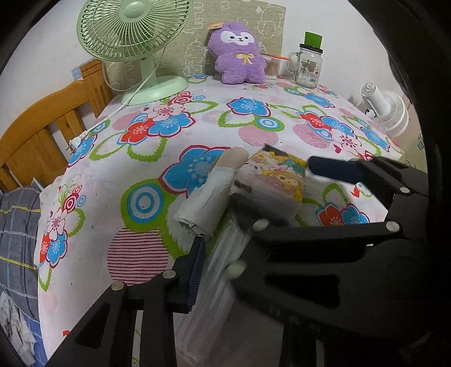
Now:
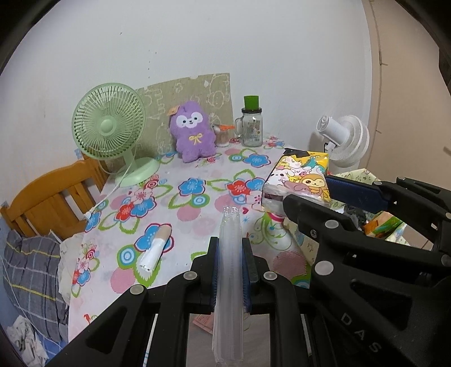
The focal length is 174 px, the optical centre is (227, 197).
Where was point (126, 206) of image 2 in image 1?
[140, 124]
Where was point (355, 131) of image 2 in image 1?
[397, 109]
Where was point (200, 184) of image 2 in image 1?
[261, 105]
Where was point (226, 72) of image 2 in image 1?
[282, 6]
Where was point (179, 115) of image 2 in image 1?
[225, 31]
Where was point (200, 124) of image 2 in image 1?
[252, 45]
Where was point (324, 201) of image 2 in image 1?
moved
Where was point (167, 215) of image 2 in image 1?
[220, 135]
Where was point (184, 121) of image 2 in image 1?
[231, 37]
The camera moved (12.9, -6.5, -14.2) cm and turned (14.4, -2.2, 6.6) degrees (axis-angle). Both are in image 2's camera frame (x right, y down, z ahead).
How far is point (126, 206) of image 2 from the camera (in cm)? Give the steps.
Same point in image 1: (140, 124)
Lens distortion: too large to triangulate
Depth: about 41.6 cm
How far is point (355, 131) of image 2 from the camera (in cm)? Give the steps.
Same point in image 1: (397, 109)
Lens distortion: too large to triangulate
Depth: about 62.2 cm
